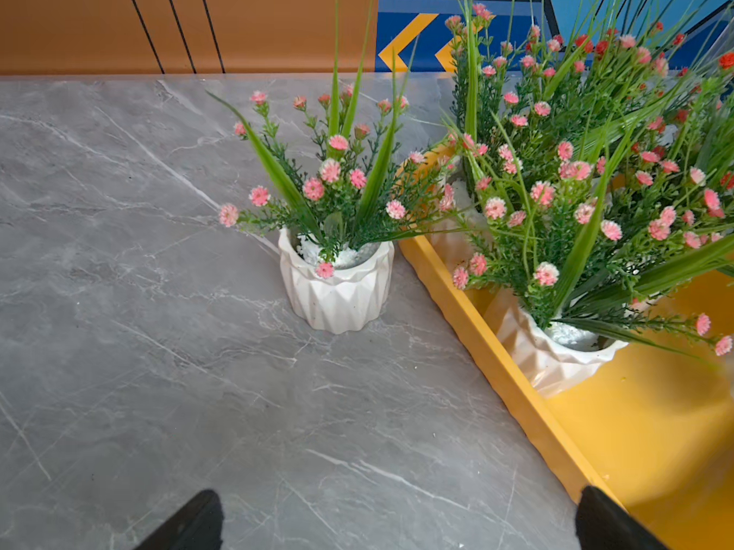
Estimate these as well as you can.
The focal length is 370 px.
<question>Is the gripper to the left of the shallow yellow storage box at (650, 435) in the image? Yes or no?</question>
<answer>Yes</answer>
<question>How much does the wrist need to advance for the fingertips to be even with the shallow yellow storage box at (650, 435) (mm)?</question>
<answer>The forward offset of the shallow yellow storage box at (650, 435) from the gripper's fingertips along the tool axis is 161mm.</answer>
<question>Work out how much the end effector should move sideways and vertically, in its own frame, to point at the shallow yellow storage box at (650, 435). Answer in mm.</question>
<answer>To center the shallow yellow storage box at (650, 435) on the tool axis, the gripper moves 207mm right and 142mm down.</answer>
